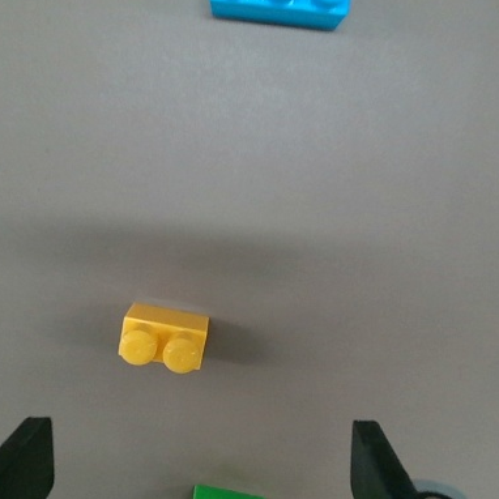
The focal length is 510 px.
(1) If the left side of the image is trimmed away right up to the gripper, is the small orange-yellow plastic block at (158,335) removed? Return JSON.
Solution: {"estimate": "yes"}
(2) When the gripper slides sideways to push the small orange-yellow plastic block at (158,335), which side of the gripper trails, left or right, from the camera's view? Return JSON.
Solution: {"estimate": "right"}
